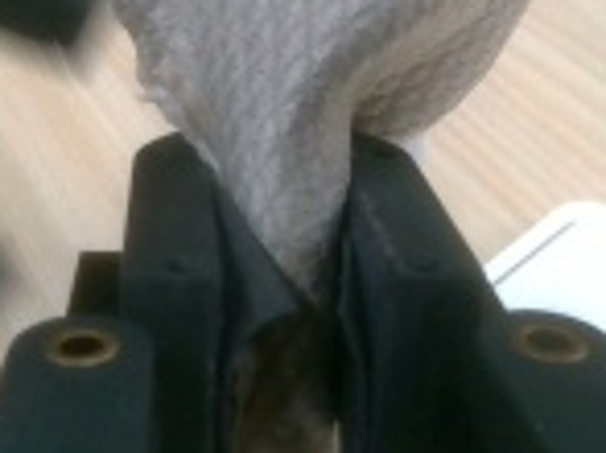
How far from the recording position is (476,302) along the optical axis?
78 mm

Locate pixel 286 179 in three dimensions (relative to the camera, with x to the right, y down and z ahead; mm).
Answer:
(-2, -5, 91)

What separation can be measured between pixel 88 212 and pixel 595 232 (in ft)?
0.487

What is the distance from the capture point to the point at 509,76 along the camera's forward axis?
1.097 feet

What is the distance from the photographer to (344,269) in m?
0.093

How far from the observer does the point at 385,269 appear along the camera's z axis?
0.080m

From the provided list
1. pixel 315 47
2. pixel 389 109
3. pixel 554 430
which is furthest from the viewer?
pixel 389 109

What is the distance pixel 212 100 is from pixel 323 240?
0.019 meters

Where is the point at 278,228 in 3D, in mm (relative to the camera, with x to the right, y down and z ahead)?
(-3, 0, 92)

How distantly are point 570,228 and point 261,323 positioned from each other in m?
0.198

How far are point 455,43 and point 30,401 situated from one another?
6.3cm

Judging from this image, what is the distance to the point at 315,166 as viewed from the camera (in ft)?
0.300

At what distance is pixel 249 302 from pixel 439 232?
1.9 cm

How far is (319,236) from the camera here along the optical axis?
0.305 feet

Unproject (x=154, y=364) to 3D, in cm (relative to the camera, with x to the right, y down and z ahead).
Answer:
(-1.1, 1.0, 6.9)

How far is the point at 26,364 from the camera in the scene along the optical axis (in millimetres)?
66

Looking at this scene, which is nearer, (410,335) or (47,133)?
(410,335)

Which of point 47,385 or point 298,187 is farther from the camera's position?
point 298,187

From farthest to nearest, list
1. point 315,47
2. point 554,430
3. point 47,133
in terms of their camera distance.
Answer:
point 47,133, point 315,47, point 554,430

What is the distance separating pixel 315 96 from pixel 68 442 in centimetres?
4.4

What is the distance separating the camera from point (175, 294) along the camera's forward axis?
7.4 centimetres

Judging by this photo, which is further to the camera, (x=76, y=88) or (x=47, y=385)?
(x=76, y=88)

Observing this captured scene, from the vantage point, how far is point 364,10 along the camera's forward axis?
0.086 metres
